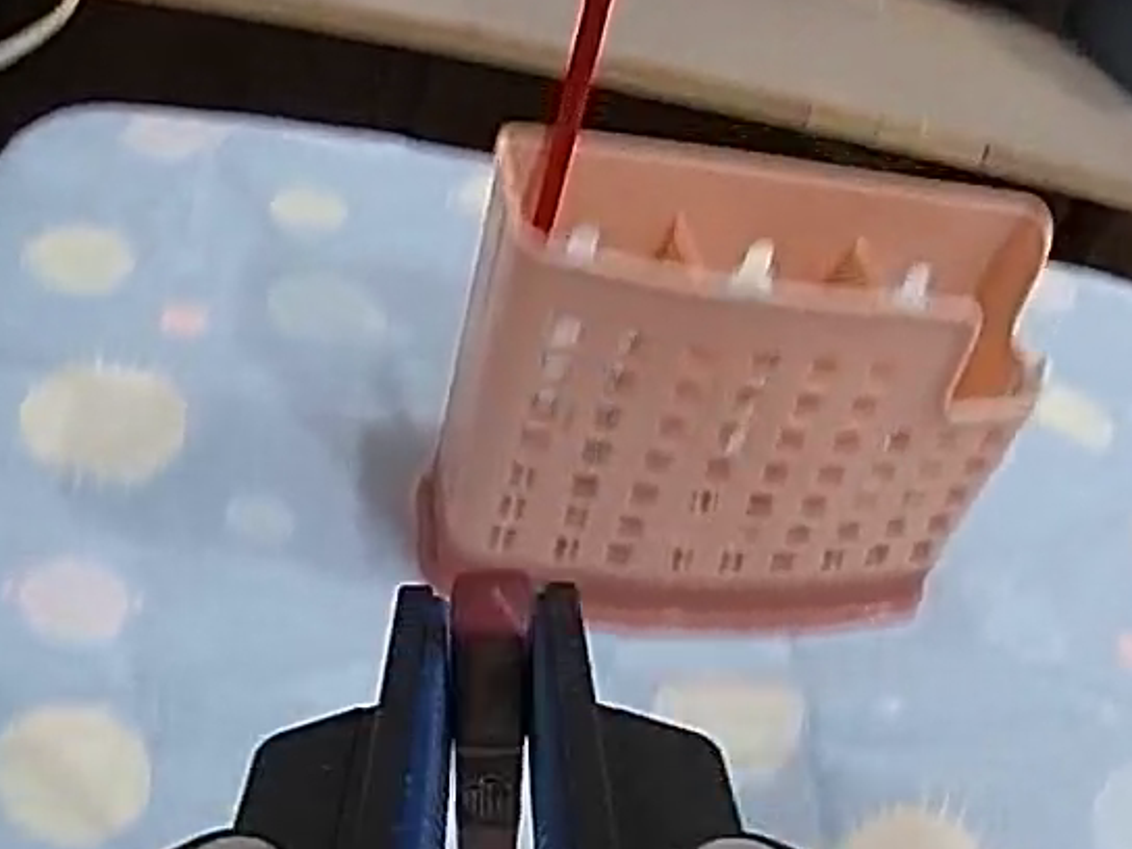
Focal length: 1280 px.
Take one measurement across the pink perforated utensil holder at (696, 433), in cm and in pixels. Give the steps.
Actual span ≈ 15.8 cm
Opposite edges: (701, 627), (768, 160)
Apparent span = sqrt((768 - 701)^2 + (627 - 160)^2) = 472 px
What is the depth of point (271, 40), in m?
0.680
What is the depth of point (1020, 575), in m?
0.470
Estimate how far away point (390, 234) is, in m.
0.565
